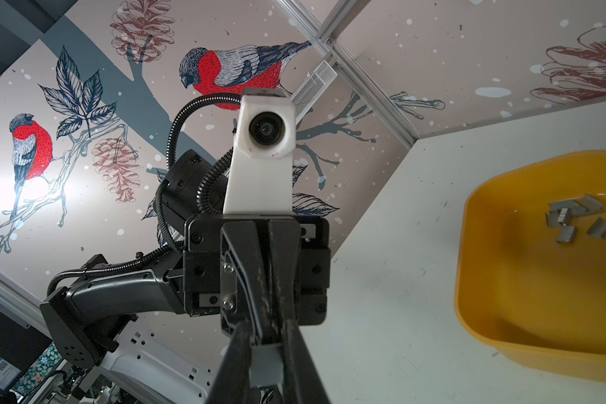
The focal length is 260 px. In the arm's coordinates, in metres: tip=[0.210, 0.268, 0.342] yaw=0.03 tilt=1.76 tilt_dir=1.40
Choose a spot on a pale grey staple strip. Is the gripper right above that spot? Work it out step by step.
Pale grey staple strip: at (264, 358)
Spot straight below the gripper: (272, 340)
Gap right in the picture ~ -0.004 m
Gap up in the picture ~ -0.004 m
Picture right, in the arm's axes = (cos(yaw), sin(yaw)) = (cos(0.03), sin(0.03)) = (1.000, 0.030)
Picture up, in the arm's axes = (-sin(yaw), cos(yaw)) = (-0.030, 1.000)
Move = gap right * picture right + gap up * picture up = -0.004 * (1.000, 0.030) + (-0.004) * (-0.030, 1.000) = (-0.004, -0.004) m
Goal = tip + move = (0.210, 0.268) + (-0.004, -0.004) = (0.206, 0.264) m
Distance to move = sqrt((-0.004)**2 + (-0.004)**2) = 0.006 m
Lined up (within 0.02 m)? 0.006 < 0.02, so yes
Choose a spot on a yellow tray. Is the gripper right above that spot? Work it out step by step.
Yellow tray: at (539, 318)
Spot straight below the gripper: (272, 340)
Gap right in the picture ~ 0.132 m
Gap up in the picture ~ 0.182 m
Picture right, in the arm's axes = (cos(yaw), sin(yaw)) = (cos(0.03), sin(0.03)) = (1.000, 0.030)
Picture up, in the arm's axes = (-sin(yaw), cos(yaw)) = (-0.030, 1.000)
Move = gap right * picture right + gap up * picture up = 0.132 * (1.000, 0.030) + 0.182 * (-0.030, 1.000) = (0.127, 0.186) m
Goal = tip + move = (0.210, 0.268) + (0.127, 0.186) = (0.337, 0.454) m
Distance to move = sqrt(0.127**2 + 0.186**2) = 0.225 m
Lined up (within 0.02 m)? 0.225 >= 0.02, so no
